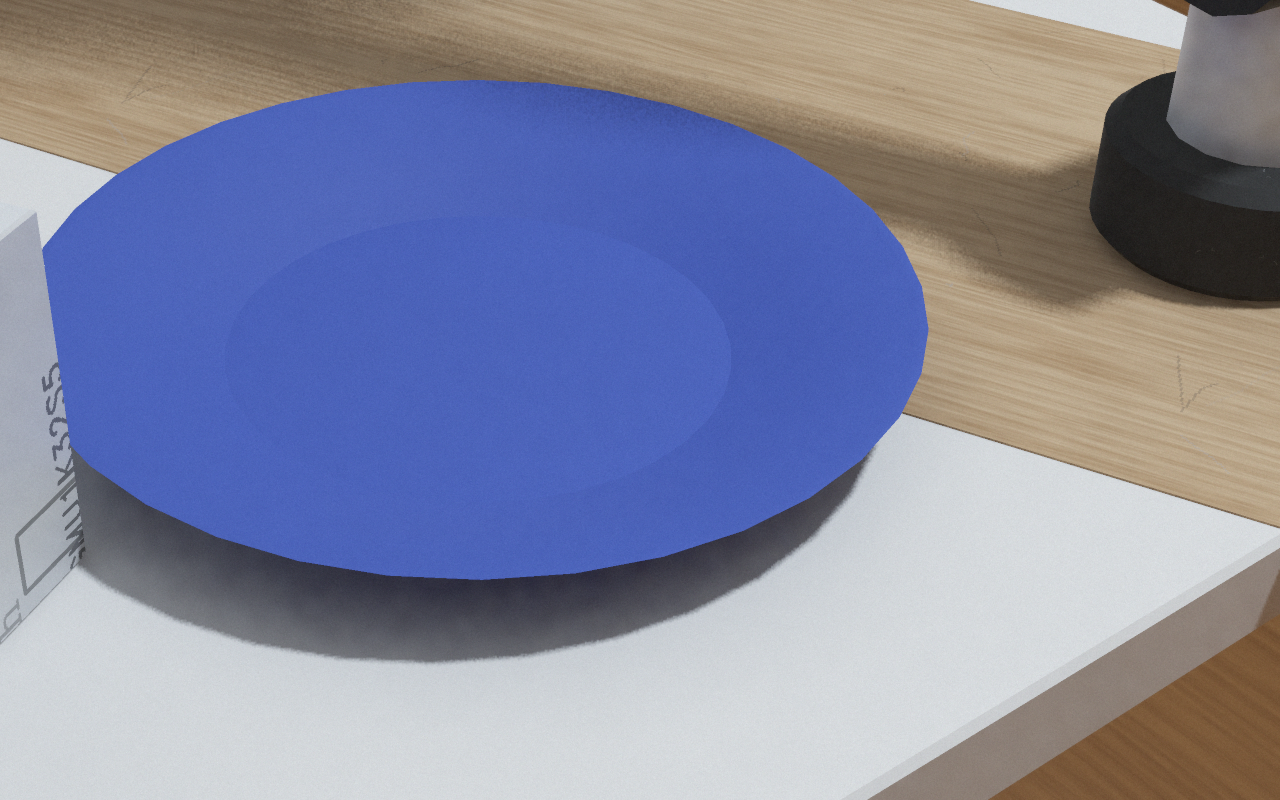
The distance between the lens and pixel (x=699, y=227) is 595 mm.
From the lens, pixel (x=1043, y=316) is about 582 mm away.
Pixel (x=172, y=137) and the plate at (x=478, y=329) are 143 mm apart.
Out of pixel (x=172, y=137) and the plate at (x=478, y=329), the one further from the camera is pixel (x=172, y=137).
Looking at pixel (x=234, y=234) and pixel (x=1115, y=89), the one further back is pixel (x=1115, y=89).
The camera sees pixel (x=786, y=299) at a depth of 566 mm.
